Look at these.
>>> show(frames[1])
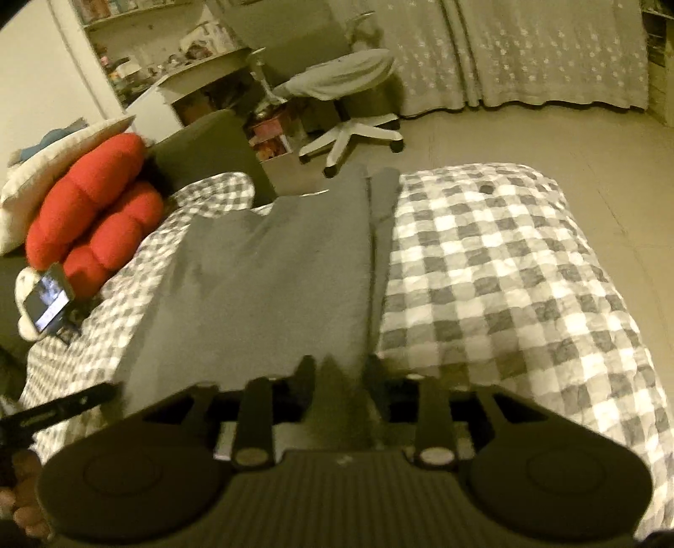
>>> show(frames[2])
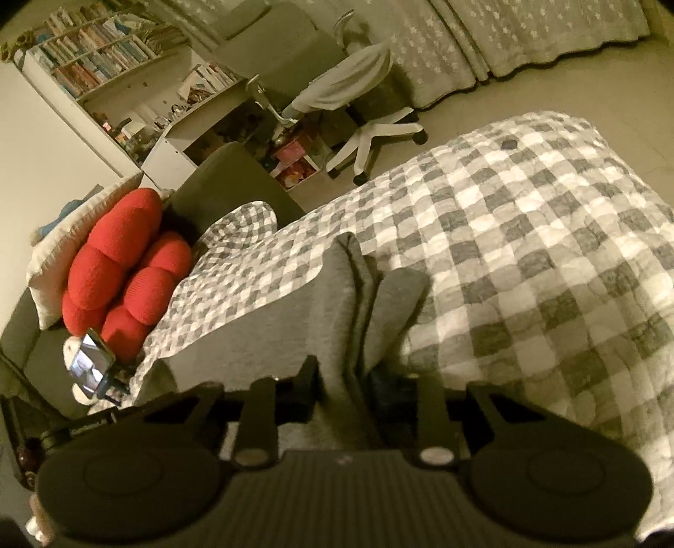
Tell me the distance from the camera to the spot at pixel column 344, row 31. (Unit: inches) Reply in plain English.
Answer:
The depth of the spot at pixel column 344, row 31 is 46.9 in.
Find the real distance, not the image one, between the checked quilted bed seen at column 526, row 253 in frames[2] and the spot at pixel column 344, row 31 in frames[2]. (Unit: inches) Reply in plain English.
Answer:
Measured in 3D, the distance from the checked quilted bed seen at column 526, row 253 in frames[2] to the spot at pixel column 344, row 31 in frames[2] is 65.7 in.
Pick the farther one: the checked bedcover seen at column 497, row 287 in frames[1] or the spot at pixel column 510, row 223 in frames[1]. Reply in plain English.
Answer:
Comparing how far the checked bedcover seen at column 497, row 287 in frames[1] and the spot at pixel column 510, row 223 in frames[1] are from the camera, the farther is the spot at pixel column 510, row 223 in frames[1].
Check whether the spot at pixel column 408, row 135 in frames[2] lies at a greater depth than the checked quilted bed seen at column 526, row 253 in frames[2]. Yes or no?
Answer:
Yes
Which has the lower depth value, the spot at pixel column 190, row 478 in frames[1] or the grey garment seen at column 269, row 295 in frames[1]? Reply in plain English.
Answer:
Out of the spot at pixel column 190, row 478 in frames[1] and the grey garment seen at column 269, row 295 in frames[1], closest to the camera is the spot at pixel column 190, row 478 in frames[1].
